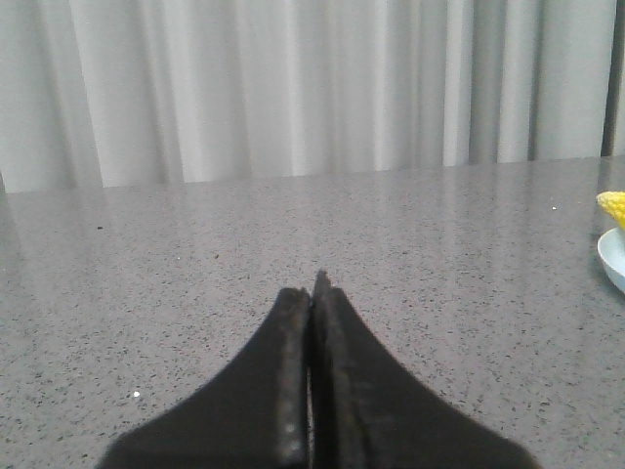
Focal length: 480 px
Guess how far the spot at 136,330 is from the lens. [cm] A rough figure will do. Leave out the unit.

33

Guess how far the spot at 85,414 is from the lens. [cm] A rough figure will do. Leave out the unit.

26

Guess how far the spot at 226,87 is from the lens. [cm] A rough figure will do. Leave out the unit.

73

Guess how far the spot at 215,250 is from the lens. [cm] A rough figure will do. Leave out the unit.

47

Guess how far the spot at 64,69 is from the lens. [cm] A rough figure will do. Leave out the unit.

73

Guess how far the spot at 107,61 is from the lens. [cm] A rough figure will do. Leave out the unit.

71

